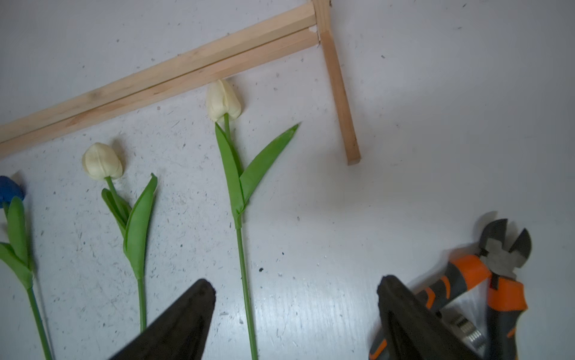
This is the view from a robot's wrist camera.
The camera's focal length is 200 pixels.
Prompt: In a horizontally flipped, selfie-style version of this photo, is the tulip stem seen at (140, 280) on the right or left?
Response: right

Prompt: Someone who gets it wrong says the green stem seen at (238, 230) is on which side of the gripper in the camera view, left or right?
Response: right

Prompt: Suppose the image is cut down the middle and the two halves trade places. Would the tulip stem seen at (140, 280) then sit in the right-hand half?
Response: yes

